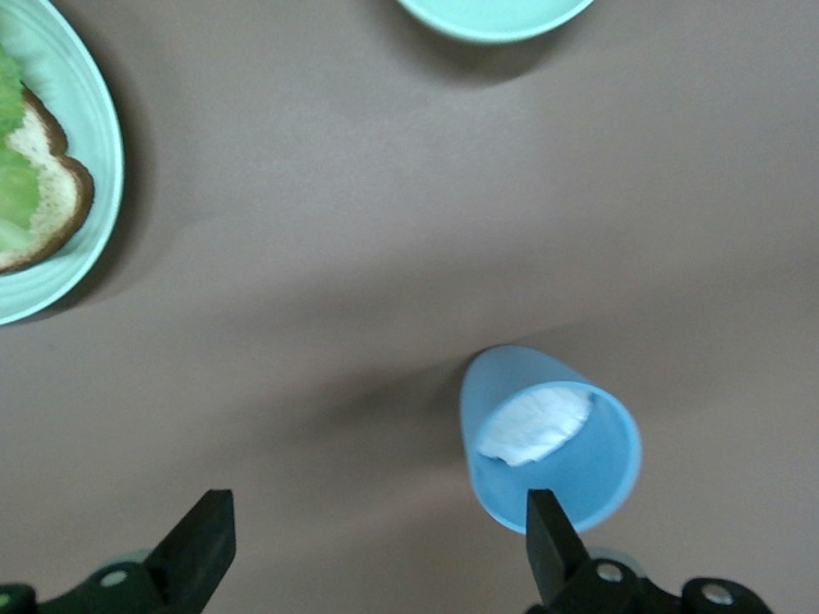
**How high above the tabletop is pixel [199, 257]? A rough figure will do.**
0.00 m

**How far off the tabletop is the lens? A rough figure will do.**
0.31 m

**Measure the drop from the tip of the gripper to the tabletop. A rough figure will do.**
0.16 m

